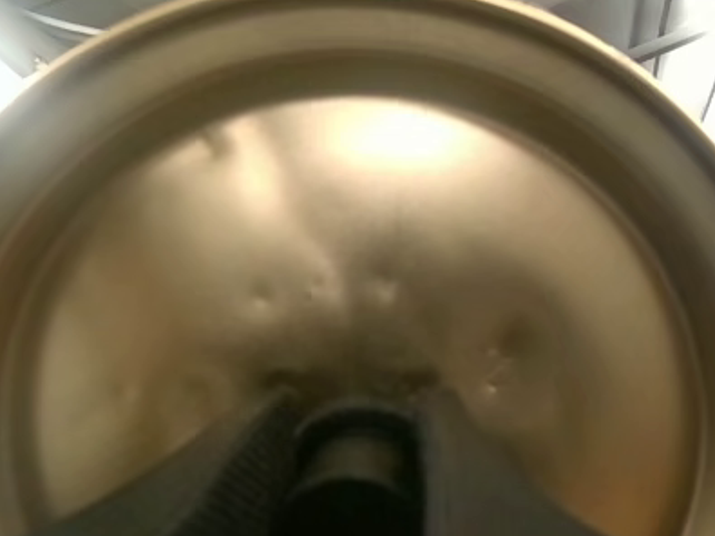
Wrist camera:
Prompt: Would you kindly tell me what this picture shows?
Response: A dented, shiny, gold-coloured round metal object, which looks like a lid or pan, fills most of the view in front of a dark gripper.

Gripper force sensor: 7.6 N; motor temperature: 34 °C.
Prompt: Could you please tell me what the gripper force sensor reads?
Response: 7.6 N

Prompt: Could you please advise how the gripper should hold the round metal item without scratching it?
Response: Grip the rim gently

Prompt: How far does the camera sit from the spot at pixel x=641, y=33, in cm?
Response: 192.5cm

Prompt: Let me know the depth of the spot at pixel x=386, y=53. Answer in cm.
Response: 12.4cm

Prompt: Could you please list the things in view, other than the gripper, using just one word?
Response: Lid

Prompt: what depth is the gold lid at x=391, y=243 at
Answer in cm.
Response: 13.1cm

